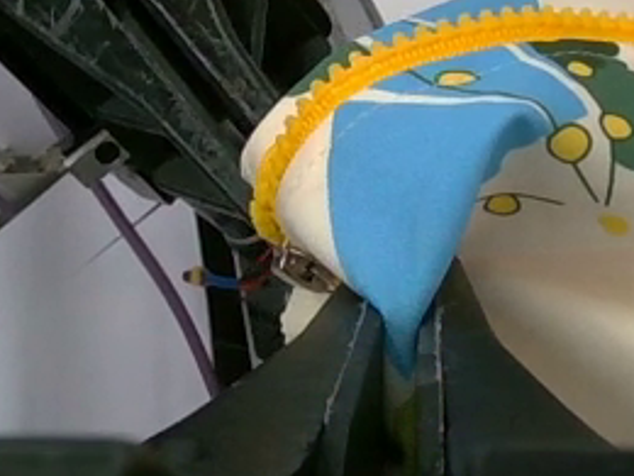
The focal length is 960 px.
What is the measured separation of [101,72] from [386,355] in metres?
0.103

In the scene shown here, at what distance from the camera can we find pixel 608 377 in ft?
0.518

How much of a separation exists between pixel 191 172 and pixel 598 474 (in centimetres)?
20.2

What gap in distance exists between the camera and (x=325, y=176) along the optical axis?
0.451 ft

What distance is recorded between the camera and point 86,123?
0.797 ft

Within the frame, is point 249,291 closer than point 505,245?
No

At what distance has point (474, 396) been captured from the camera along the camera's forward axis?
0.091 m

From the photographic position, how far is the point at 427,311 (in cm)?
11.9

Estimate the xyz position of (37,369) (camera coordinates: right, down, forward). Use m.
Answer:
(-0.178, 0.084, 0.656)

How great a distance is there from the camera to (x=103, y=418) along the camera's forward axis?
1.869 feet

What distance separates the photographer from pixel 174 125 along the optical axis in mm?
189

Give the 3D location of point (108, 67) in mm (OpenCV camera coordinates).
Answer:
(-40, -34, 193)

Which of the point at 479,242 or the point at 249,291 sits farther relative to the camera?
the point at 249,291

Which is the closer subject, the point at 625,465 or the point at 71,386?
the point at 625,465

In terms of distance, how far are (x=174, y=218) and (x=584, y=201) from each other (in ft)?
1.713

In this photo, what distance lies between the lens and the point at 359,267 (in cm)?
12.5

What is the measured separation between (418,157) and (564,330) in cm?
4.7

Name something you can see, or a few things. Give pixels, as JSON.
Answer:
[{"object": "yellow zipper strip", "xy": [525, 20]}]
